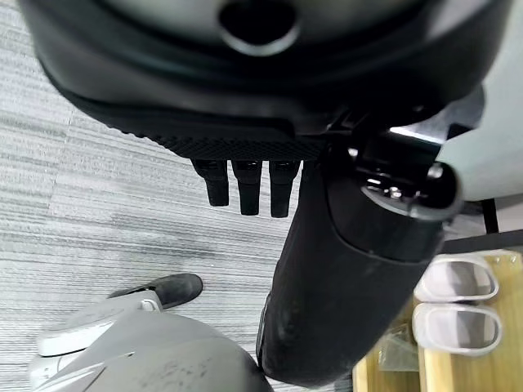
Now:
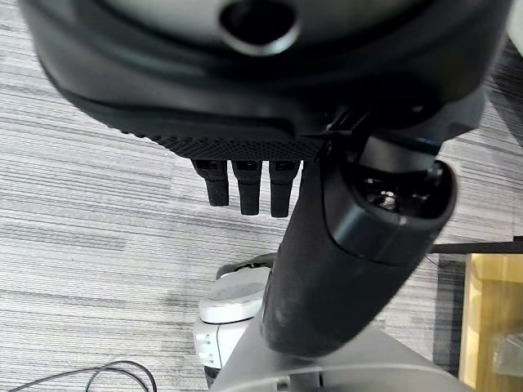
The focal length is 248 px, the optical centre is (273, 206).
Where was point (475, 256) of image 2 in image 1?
hidden
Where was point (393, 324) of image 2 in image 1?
hidden
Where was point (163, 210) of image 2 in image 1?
[36, 232]
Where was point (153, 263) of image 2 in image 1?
[20, 293]
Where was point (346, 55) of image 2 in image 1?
on the gripper
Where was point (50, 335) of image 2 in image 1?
out of view
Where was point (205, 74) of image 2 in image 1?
on the gripper
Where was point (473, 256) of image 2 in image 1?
hidden
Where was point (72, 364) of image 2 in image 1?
out of view
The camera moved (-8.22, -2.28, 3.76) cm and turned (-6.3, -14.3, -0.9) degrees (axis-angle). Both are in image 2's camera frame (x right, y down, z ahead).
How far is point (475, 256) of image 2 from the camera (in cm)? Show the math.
In image 1: hidden, so can't triangulate
Depth by eye: about 56.8 cm
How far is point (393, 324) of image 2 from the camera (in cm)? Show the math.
In image 1: hidden, so can't triangulate
Depth by eye: about 58.7 cm
